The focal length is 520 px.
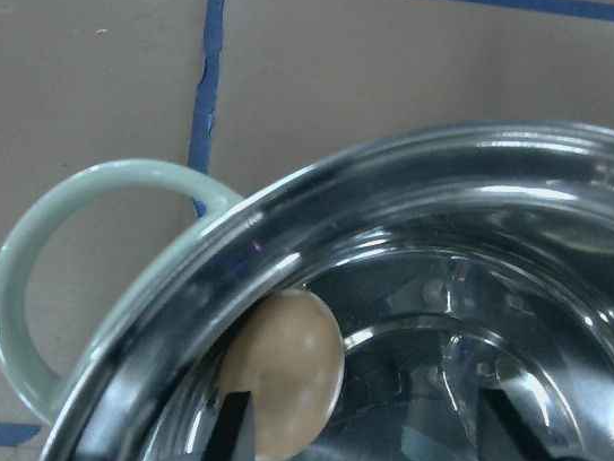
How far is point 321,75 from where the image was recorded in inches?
11.94

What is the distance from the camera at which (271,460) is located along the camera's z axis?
18.3 centimetres

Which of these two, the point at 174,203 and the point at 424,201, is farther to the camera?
the point at 174,203

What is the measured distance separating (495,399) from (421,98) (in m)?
0.20

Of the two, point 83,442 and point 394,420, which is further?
point 394,420

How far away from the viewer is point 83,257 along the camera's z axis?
277 mm

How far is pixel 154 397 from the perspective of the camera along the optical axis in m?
0.16

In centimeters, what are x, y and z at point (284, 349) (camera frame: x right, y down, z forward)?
(-0.8, 4.2, 18.4)

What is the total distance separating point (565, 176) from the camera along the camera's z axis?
175 mm

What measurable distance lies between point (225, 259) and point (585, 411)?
17.6cm

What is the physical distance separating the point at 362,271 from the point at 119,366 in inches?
4.05

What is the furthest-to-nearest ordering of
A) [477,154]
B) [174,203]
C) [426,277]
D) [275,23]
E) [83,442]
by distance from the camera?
[275,23] → [174,203] → [426,277] → [477,154] → [83,442]

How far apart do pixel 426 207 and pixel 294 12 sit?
0.18 m

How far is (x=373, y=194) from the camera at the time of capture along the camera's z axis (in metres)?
0.17

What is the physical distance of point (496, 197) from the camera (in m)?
0.18

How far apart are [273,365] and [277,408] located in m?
0.01

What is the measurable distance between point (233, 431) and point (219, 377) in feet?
0.17

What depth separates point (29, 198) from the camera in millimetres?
280

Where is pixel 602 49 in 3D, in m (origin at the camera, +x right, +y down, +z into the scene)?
(0.186, -0.114, 0.321)

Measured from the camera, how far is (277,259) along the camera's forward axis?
0.17 metres

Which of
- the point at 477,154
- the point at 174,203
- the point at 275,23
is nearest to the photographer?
the point at 477,154

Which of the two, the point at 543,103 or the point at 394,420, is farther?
the point at 543,103

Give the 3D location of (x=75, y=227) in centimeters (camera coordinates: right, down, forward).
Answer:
(-12.2, -0.2, 27.9)
